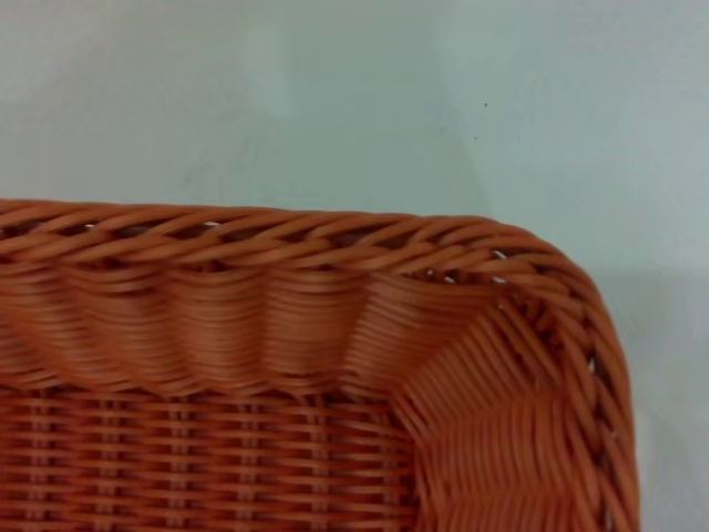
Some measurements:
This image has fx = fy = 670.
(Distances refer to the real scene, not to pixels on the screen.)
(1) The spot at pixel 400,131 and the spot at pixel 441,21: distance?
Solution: Approx. 4.7 cm
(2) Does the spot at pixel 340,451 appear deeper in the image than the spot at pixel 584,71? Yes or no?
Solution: No
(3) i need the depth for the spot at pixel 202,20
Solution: Approx. 24.5 cm
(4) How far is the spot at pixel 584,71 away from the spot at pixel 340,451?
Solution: Approx. 16.6 cm
